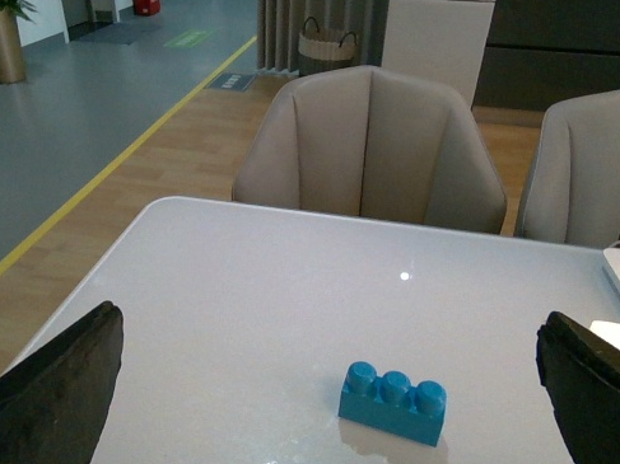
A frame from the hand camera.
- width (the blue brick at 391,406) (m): 0.057
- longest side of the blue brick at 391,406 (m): 0.091
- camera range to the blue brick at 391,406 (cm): 45.2
